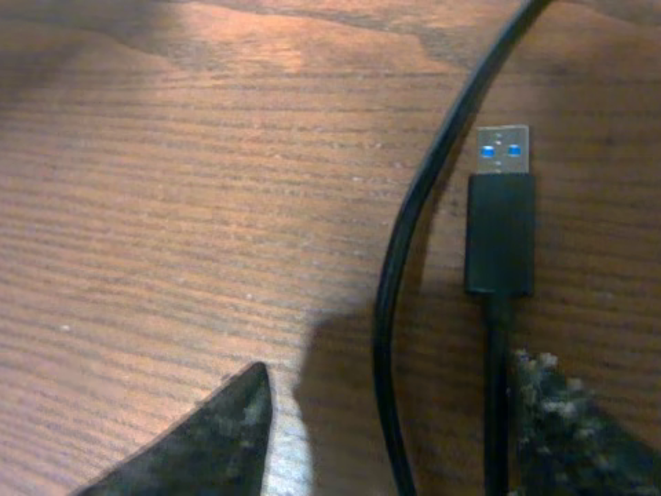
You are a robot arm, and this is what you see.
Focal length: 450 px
The true width of the black USB plug @ [500, 243] is 1.4 cm.
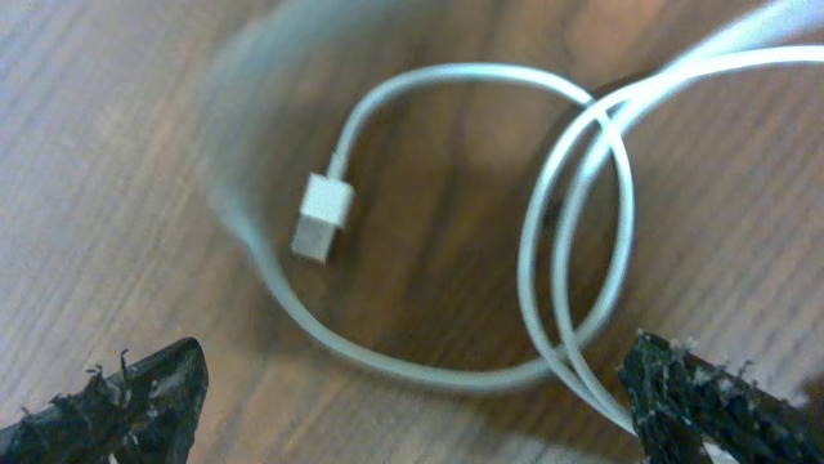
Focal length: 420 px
The true width of the plug @ [327, 197] is 1.5 cm.
